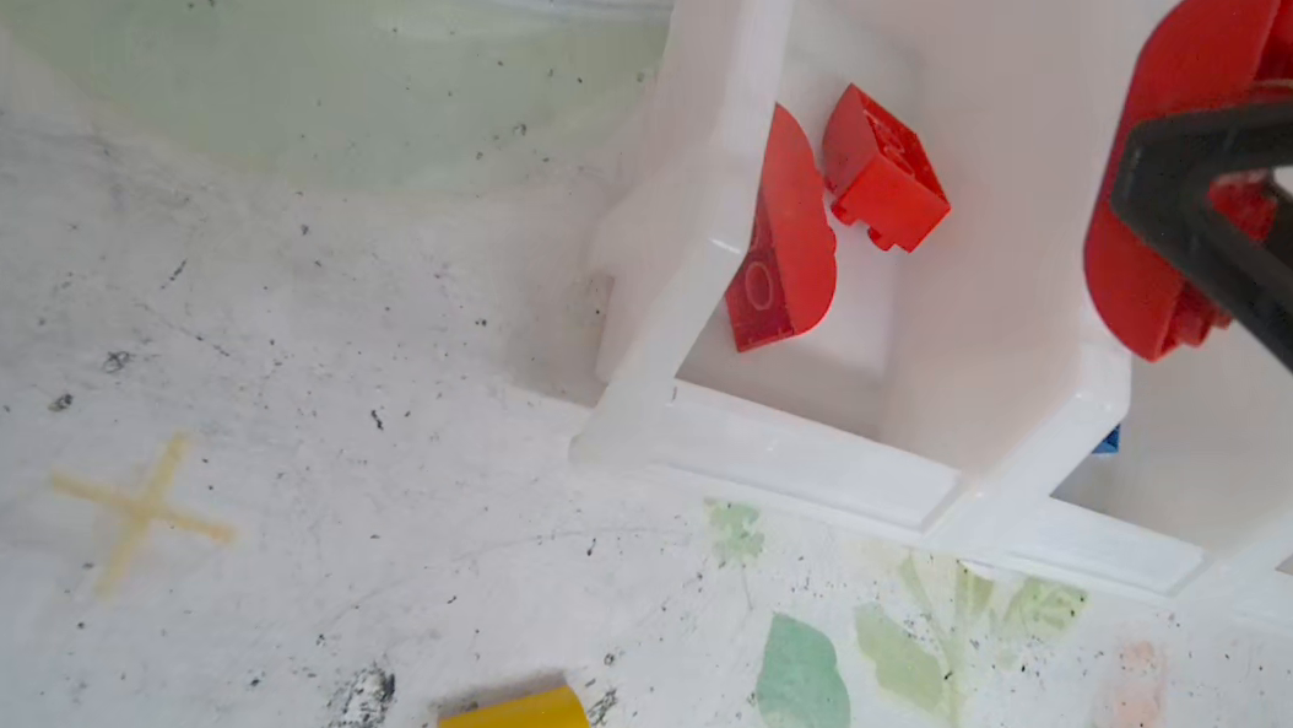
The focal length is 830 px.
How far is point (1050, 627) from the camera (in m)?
0.310
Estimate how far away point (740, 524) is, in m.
0.245
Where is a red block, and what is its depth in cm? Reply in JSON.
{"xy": [875, 160], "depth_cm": 24.4}
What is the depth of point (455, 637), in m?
0.199
